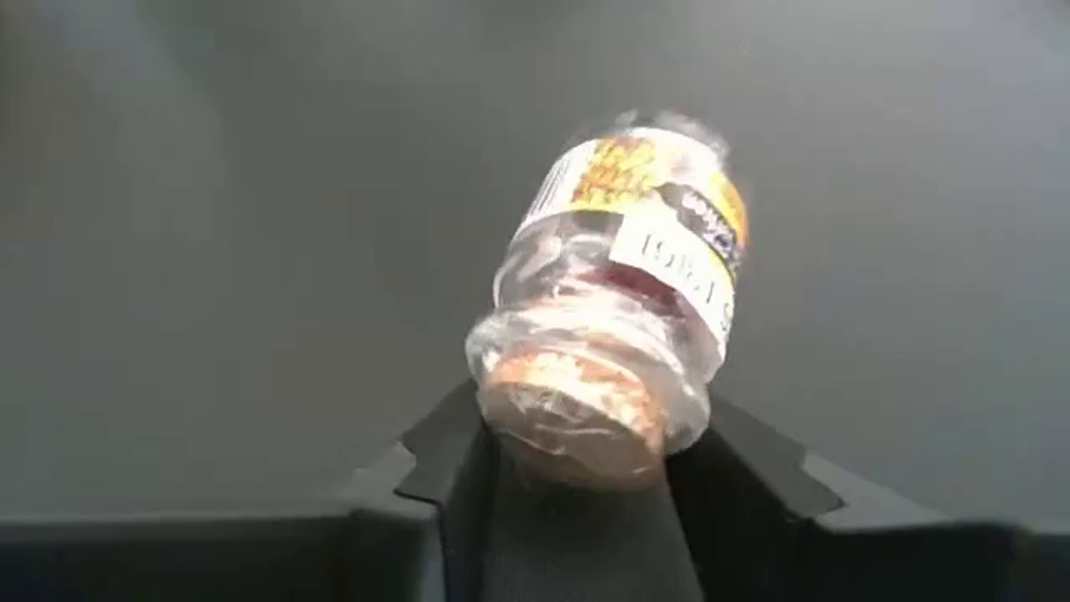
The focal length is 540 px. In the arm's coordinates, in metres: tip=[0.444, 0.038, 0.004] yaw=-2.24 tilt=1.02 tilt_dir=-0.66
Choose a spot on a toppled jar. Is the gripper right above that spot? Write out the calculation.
Toppled jar: at (611, 301)
Where the gripper would land: (589, 394)
Gap right in the picture ≈ 0.001 m
Gap up in the picture ≈ 0.000 m
Picture right, in the arm's axes = (cos(yaw), sin(yaw)) = (cos(-2.24), sin(-2.24)) = (-0.620, -0.784)
Picture up, in the arm's axes = (-sin(yaw), cos(yaw)) = (0.784, -0.620)
Move = gap right × picture right + gap up × picture up = 0.001 × (-0.620, -0.784) + 0.000 × (0.784, -0.620) = (-0.001, -0.001) m
Goal = tip + move = (0.444, 0.038) + (-0.001, -0.001) = (0.443, 0.037) m
Length of the move = √((-0.001)² + (-0.001)²) = 0.001 m
Lined up (within 0.02 m)? 0.001 < 0.02, so yes
